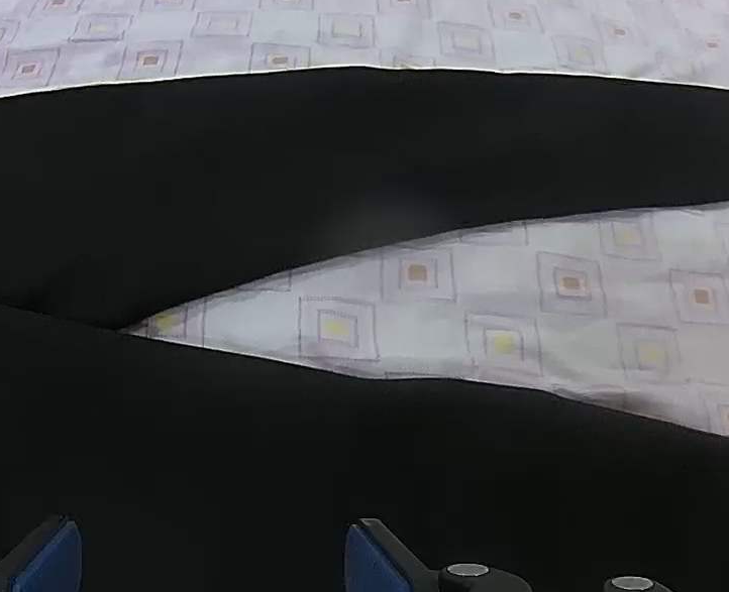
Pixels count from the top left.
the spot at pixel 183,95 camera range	17.6 inches.
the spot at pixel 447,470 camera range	12.9 inches.
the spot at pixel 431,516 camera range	12.5 inches.
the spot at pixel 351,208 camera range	16.0 inches.
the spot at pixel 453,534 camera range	12.4 inches.
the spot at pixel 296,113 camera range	17.5 inches.
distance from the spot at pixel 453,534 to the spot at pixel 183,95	12.0 inches.
